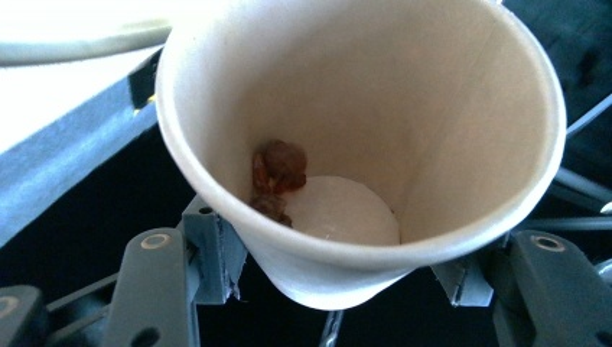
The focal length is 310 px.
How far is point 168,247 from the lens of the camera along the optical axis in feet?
0.219

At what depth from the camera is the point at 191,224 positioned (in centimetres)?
7.4

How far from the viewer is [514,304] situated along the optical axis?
0.069 metres

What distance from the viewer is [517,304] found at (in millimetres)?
68

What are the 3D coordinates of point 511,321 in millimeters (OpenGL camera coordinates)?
(46, -33, -69)

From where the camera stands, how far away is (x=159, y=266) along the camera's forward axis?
0.062m

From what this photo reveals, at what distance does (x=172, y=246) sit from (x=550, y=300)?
0.073 m

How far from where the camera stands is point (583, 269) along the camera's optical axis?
6.1 centimetres

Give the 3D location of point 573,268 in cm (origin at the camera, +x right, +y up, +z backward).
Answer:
(5.2, -1.9, -6.1)

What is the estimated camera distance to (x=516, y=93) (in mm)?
68

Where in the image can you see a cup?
(361,138)

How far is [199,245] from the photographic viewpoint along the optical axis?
3.00 inches
